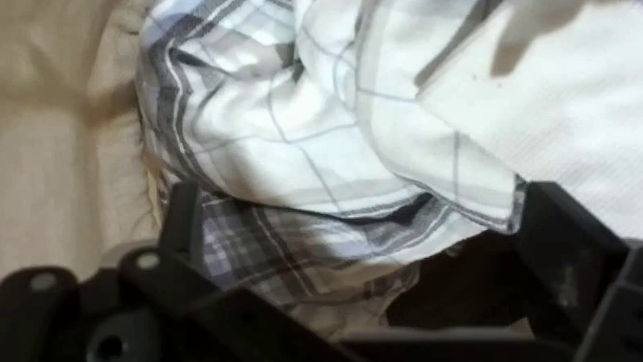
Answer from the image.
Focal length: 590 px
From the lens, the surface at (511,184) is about 246 millimetres away.
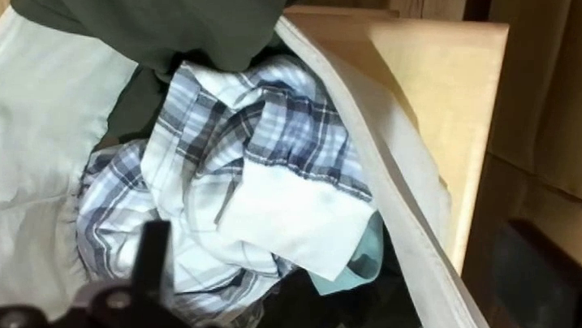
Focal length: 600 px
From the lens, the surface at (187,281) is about 522 millimetres away.
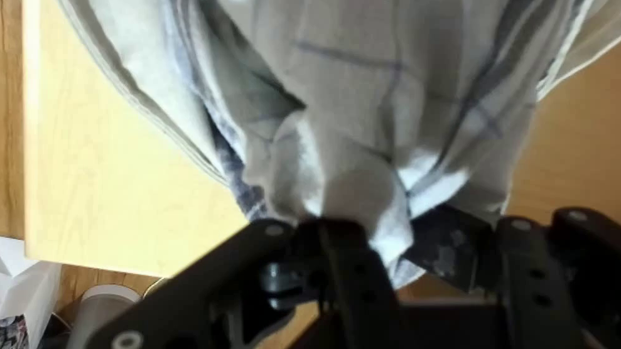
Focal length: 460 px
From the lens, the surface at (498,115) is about 141 millimetres away.
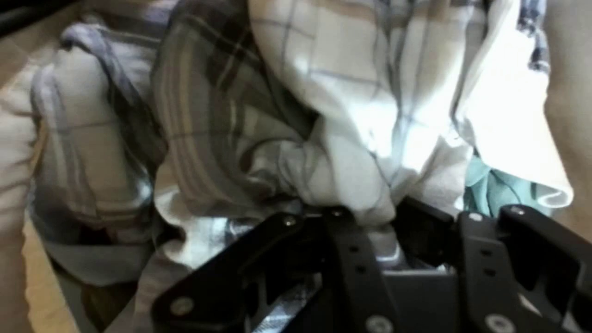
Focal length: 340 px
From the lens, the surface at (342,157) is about 116 millimetres away.
